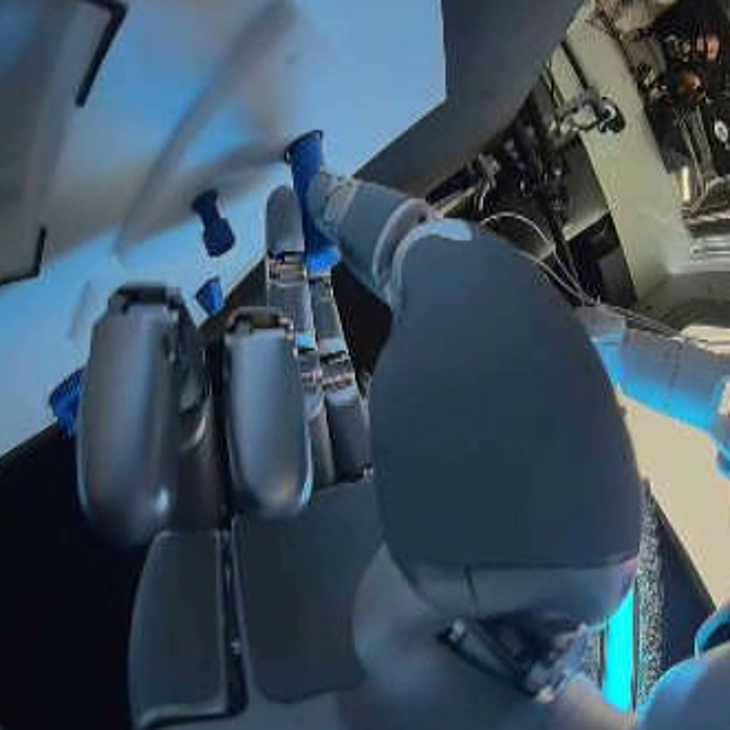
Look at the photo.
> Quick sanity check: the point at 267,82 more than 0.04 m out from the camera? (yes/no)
yes
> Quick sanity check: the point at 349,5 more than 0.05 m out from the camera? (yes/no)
yes
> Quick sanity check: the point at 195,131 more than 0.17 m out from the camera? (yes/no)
no
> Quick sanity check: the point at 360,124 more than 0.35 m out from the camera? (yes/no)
no
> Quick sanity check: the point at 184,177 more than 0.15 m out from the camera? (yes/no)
no
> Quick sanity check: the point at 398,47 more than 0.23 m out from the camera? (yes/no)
no
